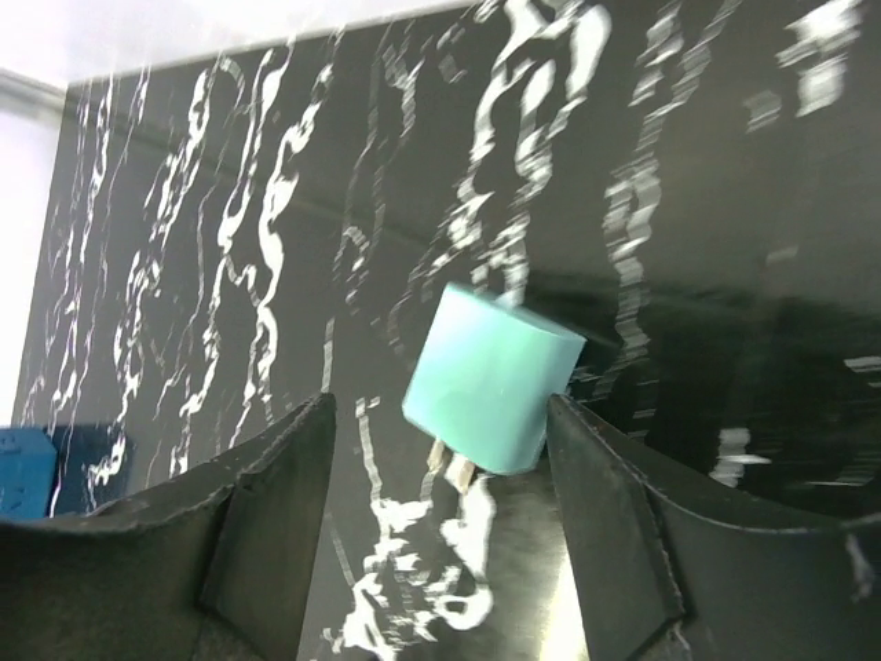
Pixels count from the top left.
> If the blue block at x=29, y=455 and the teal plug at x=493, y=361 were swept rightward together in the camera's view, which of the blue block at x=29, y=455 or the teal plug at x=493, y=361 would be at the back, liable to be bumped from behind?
the blue block
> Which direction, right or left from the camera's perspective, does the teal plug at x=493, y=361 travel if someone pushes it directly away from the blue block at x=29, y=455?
right
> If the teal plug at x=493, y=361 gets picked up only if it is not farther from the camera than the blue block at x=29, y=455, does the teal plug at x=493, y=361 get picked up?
yes
